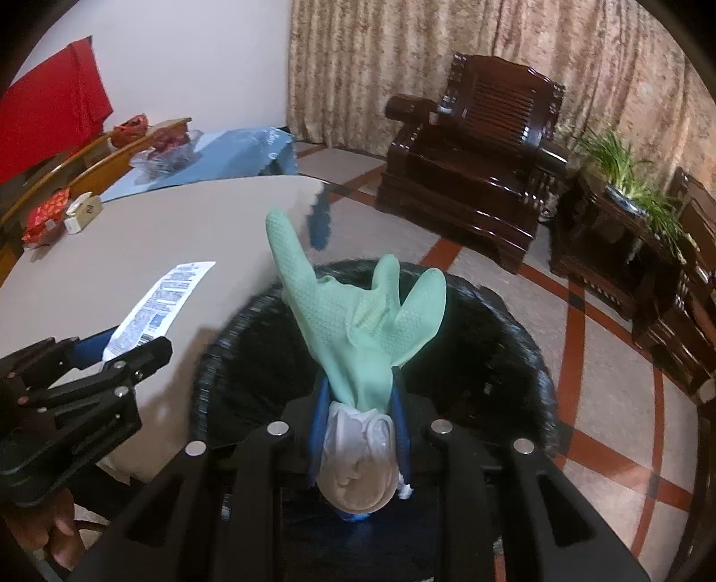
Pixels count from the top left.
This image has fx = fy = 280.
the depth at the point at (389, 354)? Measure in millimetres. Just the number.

132

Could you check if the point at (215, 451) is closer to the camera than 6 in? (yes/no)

yes

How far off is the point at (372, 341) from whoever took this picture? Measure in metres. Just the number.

0.131

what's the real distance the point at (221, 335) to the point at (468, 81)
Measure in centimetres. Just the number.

182.4

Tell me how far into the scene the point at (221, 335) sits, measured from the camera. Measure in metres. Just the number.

0.246

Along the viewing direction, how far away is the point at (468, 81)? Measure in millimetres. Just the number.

1147

